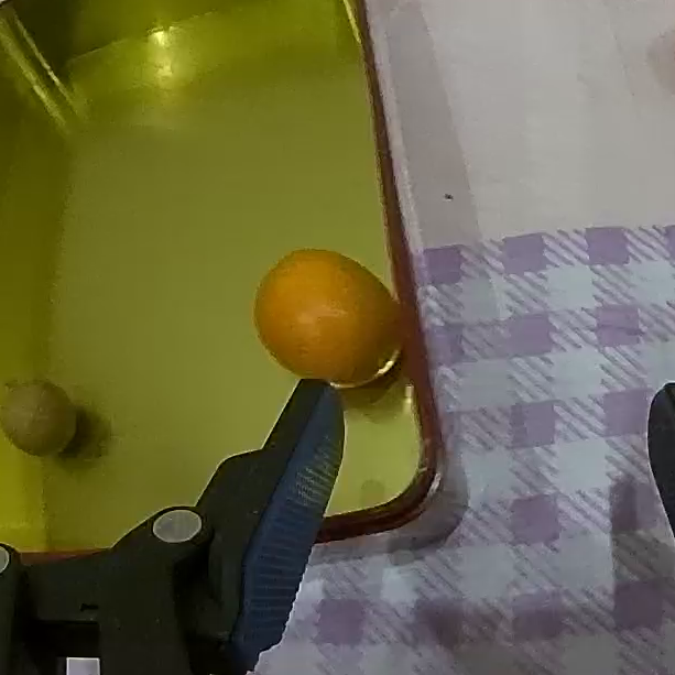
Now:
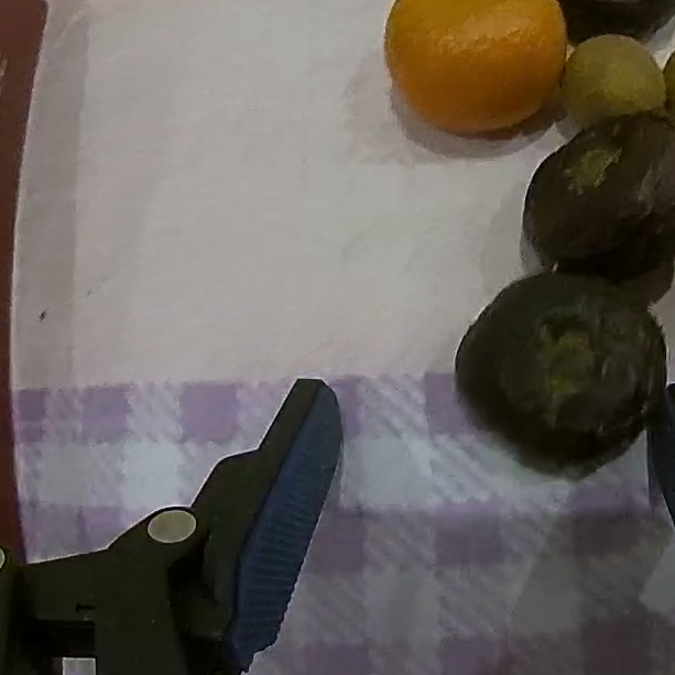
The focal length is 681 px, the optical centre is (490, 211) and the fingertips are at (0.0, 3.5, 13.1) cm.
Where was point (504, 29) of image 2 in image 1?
out of view
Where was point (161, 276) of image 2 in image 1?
[548, 169]
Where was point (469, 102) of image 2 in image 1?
out of view
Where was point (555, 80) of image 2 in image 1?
out of view
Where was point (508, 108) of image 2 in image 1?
out of view
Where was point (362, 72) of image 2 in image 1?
[654, 49]
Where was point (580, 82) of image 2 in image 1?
out of view
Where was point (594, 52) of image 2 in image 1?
out of view
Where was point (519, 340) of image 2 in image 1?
out of view
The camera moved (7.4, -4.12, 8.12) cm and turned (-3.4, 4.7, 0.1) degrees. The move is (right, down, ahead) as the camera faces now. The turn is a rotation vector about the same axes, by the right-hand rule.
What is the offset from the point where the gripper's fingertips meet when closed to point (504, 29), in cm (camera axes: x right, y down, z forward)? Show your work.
In image 1: out of view, so can't triangulate
Estimated depth: about 13.7 cm
Right of the camera = (x - centre x) * depth / focal length = (504 - 490) * 13.7 / 681 = 0.3 cm
Down from the camera = (y - centre y) * depth / focal length = (29 - 211) * 13.7 / 681 = -3.7 cm
From the fingertips = (right, down, depth) - fingertips = (0.3, -3.7, 13.7) - (0.0, 3.5, 13.1) = (0.3, -7.2, 0.6) cm
Would the fingertips close on that exact spot? no
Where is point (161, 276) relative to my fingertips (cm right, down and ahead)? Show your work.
In image 1: (548, 169)
Lens distortion: too large to triangulate
Estimated depth: about 13.9 cm
Right of the camera: about -7.4 cm
Down from the camera: about 1.5 cm
From the fingertips = (right, down, depth) - fingertips = (-7.4, 1.5, 13.9) - (0.0, 3.5, 13.1) = (-7.4, -2.0, 0.8) cm
Would the fingertips close on that exact spot? no
